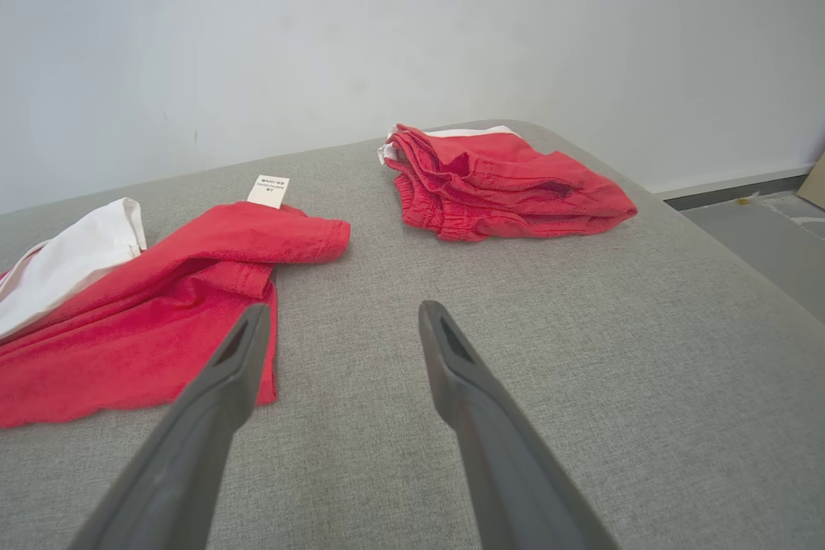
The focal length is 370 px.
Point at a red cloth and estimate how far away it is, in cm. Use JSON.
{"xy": [484, 189], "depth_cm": 26.0}
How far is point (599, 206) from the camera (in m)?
0.270
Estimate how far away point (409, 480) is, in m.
0.179
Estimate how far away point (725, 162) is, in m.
0.765
